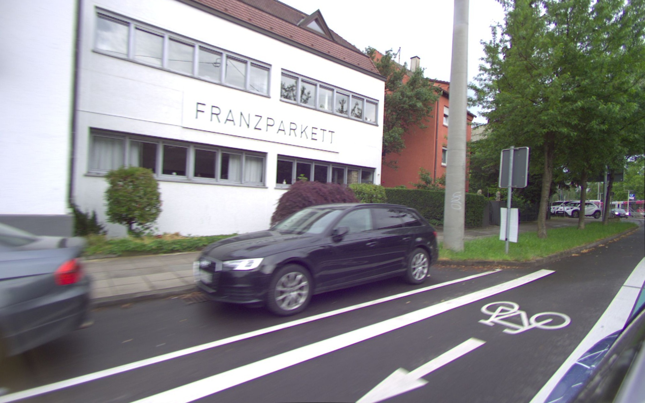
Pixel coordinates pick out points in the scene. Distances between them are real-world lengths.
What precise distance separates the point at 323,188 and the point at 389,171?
14.7 meters

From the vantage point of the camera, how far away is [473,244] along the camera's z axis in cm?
910

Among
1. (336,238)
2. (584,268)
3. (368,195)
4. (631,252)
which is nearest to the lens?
(336,238)

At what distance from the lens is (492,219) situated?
18498 millimetres

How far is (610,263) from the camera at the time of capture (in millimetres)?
8045

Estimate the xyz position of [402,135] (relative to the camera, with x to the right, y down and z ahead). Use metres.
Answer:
(6.21, -4.40, 24.50)

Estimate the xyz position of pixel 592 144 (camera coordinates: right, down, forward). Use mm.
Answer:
(9892, -1852, 12027)

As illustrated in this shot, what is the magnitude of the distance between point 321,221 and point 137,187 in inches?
229

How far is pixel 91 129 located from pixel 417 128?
19432 millimetres

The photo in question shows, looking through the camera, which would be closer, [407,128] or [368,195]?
[368,195]

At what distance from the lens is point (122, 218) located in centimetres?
958

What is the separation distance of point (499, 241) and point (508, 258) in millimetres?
1655

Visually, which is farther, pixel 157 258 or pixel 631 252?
pixel 631 252

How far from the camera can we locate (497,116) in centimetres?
1221

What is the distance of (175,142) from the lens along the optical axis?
12720 mm

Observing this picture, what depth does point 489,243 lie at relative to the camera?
30.0ft

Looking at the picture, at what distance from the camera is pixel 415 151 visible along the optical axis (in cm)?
2372

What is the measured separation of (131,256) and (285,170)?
1478 centimetres

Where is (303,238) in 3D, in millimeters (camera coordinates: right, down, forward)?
(-210, 547, 4634)

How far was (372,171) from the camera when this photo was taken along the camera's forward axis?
19.8 m

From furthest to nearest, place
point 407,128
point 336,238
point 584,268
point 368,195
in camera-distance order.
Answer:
point 407,128 → point 368,195 → point 584,268 → point 336,238

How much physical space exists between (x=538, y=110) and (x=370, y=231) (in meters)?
7.48

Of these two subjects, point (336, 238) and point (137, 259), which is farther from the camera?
point (137, 259)
